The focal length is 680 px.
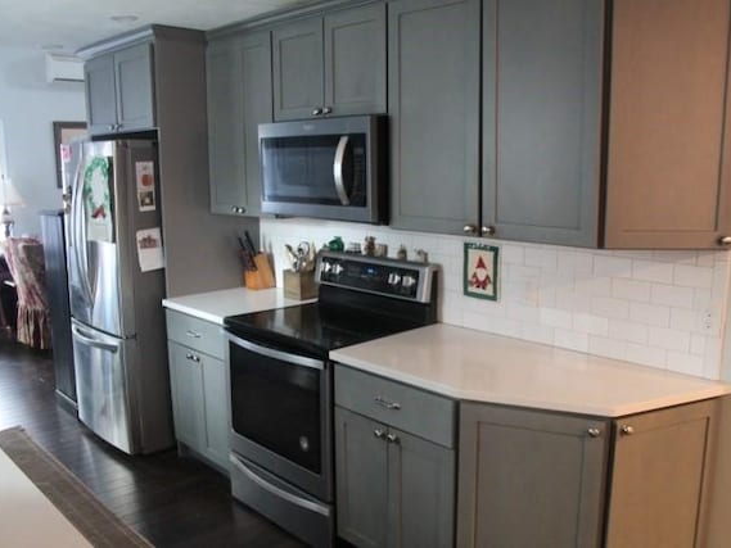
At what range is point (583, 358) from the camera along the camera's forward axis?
95.6 inches

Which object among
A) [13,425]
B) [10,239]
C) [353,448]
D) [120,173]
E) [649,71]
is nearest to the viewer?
[649,71]

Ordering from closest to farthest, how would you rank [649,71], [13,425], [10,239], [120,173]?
[649,71], [120,173], [13,425], [10,239]

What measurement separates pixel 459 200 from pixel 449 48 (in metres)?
0.53

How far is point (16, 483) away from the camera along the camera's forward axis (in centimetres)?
145

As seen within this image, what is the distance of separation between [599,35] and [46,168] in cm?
616

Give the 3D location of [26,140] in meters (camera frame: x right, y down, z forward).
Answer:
(-3.27, -1.29, 6.69)

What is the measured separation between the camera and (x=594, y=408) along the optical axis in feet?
6.40

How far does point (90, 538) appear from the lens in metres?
2.87

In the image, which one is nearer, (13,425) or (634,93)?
(634,93)

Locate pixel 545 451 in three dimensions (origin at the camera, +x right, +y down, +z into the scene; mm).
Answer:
(541, 533, 2046)

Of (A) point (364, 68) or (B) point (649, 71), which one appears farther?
(A) point (364, 68)

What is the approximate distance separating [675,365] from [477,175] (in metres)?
0.91

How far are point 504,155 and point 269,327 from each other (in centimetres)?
122

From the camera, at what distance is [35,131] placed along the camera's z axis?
6.73 metres

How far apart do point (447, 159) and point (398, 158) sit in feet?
0.80

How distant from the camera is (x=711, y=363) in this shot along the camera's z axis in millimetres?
2156

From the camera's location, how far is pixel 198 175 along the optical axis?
3655 mm

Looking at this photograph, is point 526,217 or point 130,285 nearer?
point 526,217

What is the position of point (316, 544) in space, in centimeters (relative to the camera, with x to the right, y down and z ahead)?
(-20, 109, 277)

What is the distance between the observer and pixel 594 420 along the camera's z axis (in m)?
1.96

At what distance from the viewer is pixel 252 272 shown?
3819mm

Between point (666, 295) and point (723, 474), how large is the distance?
59 centimetres
